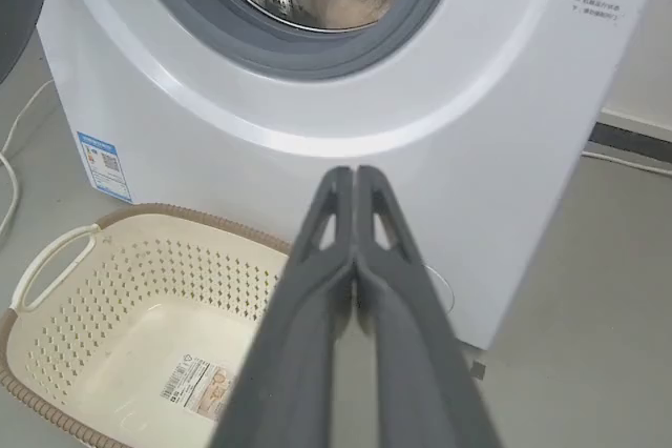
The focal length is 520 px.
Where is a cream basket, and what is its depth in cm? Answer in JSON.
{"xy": [118, 352], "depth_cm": 61.3}
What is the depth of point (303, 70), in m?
0.507
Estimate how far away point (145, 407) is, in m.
0.563
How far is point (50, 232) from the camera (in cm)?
75.2
